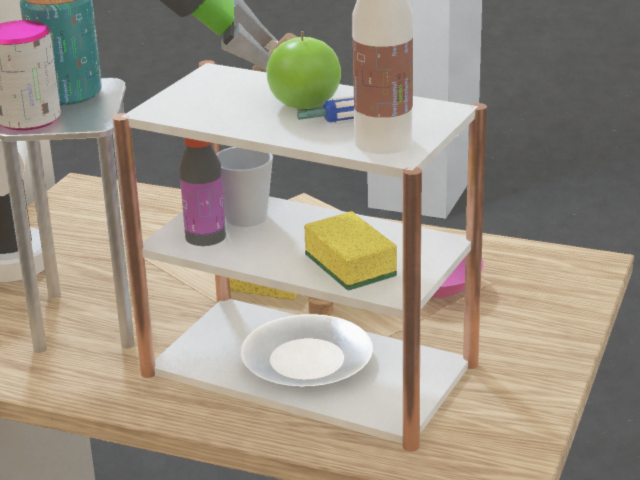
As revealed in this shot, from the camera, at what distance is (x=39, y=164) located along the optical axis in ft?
5.580

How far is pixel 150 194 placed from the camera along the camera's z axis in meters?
2.063

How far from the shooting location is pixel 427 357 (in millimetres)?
1615

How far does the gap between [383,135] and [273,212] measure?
0.298 m

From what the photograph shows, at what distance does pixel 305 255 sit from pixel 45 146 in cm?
77.1

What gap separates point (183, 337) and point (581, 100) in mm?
2781

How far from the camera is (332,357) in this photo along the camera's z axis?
1.613 m

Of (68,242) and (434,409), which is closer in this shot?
(434,409)

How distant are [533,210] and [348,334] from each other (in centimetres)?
198.4

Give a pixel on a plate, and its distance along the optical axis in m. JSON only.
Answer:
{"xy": [306, 350], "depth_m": 1.629}

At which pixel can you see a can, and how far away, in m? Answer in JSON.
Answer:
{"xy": [27, 76], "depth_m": 1.502}

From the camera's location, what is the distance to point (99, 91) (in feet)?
5.310

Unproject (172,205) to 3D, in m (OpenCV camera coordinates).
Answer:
(-0.224, -0.052, 2.027)

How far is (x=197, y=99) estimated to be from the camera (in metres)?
1.500

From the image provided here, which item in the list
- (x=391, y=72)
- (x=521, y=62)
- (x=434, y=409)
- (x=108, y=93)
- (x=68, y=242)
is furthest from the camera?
(x=521, y=62)

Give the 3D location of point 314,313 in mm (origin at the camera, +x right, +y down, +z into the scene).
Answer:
(-7, 95, 1722)

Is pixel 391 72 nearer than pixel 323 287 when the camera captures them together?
Yes

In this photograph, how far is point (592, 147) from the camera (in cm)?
388.8

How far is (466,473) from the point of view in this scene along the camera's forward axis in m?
1.434
